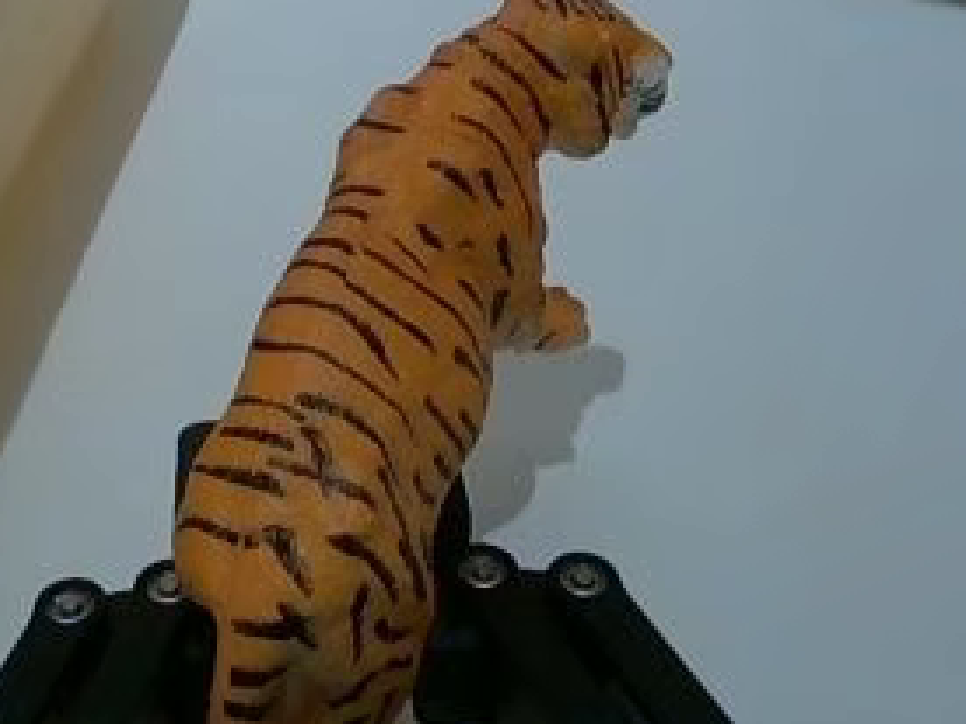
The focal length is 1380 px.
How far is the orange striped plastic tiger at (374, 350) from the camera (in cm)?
15.2
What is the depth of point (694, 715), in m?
0.130
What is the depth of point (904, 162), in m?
0.263
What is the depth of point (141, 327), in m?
0.227
